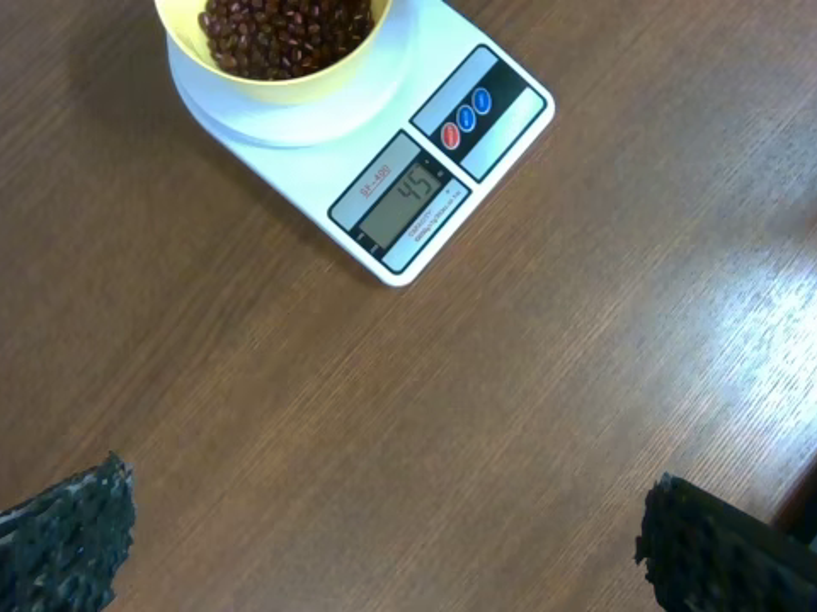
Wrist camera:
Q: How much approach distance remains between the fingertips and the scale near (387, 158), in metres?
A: 0.254 metres.
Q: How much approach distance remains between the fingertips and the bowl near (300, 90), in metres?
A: 0.222 metres.
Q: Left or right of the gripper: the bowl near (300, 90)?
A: Easy: left.
